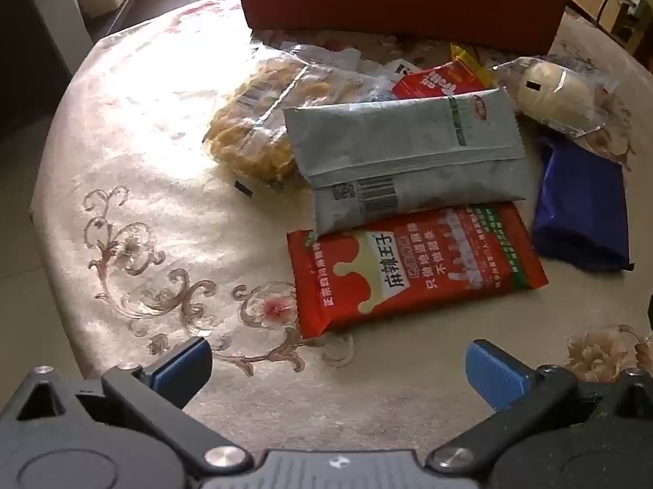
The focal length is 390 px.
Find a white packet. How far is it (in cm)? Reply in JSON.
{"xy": [371, 161], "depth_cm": 19.6}
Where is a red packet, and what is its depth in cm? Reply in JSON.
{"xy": [432, 258], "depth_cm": 19.7}
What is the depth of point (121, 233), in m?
0.22
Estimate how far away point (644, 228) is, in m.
0.22
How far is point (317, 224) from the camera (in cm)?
20.0
